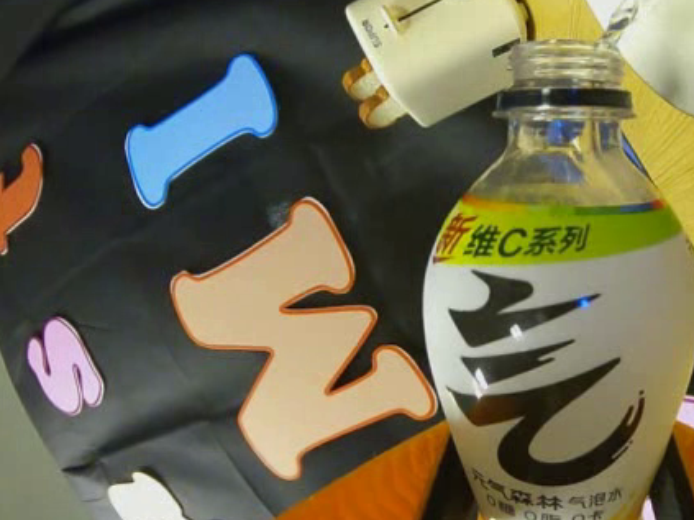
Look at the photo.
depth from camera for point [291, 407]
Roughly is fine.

0.73m

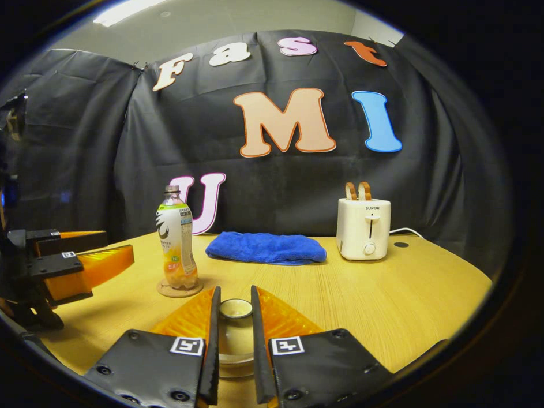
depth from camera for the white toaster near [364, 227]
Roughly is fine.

0.41m

